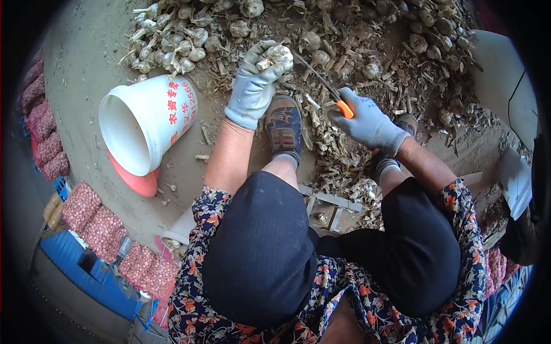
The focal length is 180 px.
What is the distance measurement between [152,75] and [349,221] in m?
0.954

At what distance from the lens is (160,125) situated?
330 mm

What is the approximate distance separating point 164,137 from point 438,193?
1.842 feet

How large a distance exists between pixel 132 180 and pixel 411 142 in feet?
3.121

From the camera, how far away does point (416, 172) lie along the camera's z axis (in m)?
0.214

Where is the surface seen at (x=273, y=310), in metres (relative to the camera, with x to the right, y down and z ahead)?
(-0.003, 0.120, 0.128)

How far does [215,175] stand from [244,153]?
6.5cm

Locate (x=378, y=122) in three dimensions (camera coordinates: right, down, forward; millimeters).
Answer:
(156, -84, 228)

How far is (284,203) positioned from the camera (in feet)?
0.719

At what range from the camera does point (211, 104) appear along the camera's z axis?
0.473 m

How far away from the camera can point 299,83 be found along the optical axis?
0.388 m

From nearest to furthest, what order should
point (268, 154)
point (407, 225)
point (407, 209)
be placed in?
point (407, 225) < point (407, 209) < point (268, 154)

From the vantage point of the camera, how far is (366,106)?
0.235 metres

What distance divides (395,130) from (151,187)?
0.824 metres

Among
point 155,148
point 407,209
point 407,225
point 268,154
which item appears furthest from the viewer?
point 268,154

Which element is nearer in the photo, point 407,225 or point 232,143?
point 407,225

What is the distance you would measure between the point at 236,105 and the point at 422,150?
11.99 inches

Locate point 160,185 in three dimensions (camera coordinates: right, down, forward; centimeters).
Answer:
(-61.3, 3.8, 79.1)

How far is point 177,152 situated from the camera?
0.622 meters

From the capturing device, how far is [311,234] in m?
0.414

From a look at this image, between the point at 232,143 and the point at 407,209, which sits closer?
the point at 407,209

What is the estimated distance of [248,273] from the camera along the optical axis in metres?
0.139

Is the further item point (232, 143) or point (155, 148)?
point (155, 148)
